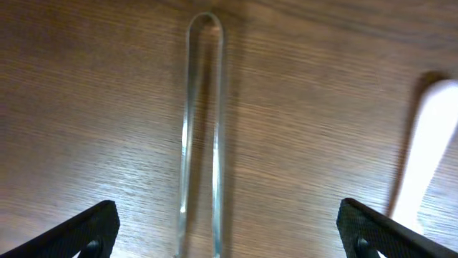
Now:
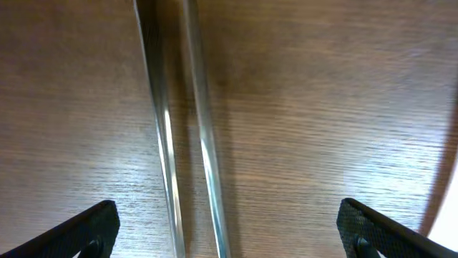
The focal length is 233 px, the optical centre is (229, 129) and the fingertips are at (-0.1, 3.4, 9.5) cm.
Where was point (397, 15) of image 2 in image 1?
[362, 64]
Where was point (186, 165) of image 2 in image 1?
[199, 154]
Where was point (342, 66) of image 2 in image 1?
[323, 94]
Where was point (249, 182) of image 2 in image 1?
[246, 175]
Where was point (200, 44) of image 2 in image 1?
[224, 66]
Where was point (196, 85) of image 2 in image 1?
[219, 98]
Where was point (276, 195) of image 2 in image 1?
[266, 188]
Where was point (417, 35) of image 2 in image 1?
[376, 79]
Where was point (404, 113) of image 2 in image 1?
[366, 134]
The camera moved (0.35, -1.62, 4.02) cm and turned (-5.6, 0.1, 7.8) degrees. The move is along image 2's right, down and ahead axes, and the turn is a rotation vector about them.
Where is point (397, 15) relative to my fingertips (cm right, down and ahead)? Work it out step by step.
Match in image 1: (362, 64)
Lens distortion: small
Corrected for the turn = (362, 64) rotated by (5.6, -0.1, -7.8) degrees = (354, 20)
Shift in x = 354 - 397 = -43 px
Pixels from centre = 354 - 229 = 125 px
Depth = (focal length * move right - pixels from centre * move ahead) / shift = (233 * 0.35 - 125 * 4.02) / (-43) = (81.55 - 502.5) / (-43) = -420.95 / (-43) = 9.8 cm
Right of the camera = (x - centre x) * depth / focal length = (397 - 229) * 9.8 / 233 = 7.1 cm
Down from the camera = (y - centre y) * depth / focal length = (15 - 129) * 9.8 / 233 = -4.8 cm
From the fingertips = (right, down, depth) - fingertips = (7.1, -4.8, 9.8) - (-0.1, 3.4, 9.5) = (7.2, -8.2, 0.3) cm
If I closed now, would that point be between the fingertips? no
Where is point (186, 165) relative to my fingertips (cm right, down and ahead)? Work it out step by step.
Match in image 1: (199, 154)
Lens distortion: small
Corrected for the turn = (199, 154) rotated by (5.6, -0.1, -7.8) degrees = (201, 135)
Shift in y = 135 - 165 = -30 px
Pixels from centre = 135 - 129 = 6 px
Depth = (focal length * move down - pixels from centre * move ahead) / shift = (233 * (-1.62) - 6 * 4.02) / (-30) = (-377.46 - 24.12) / (-30) = -401.58 / (-30) = 13.4 cm
Right of the camera = (x - centre x) * depth / focal length = (186 - 229) * 13.4 / 233 = -2.5 cm
Down from the camera = (y - centre y) * depth / focal length = (165 - 129) * 13.4 / 233 = 2.1 cm
From the fingertips = (right, down, depth) - fingertips = (-2.5, 2.1, 13.4) - (-0.1, 3.4, 9.5) = (-2.4, -1.3, 3.9) cm
If I closed now, would that point be between the fingertips? no
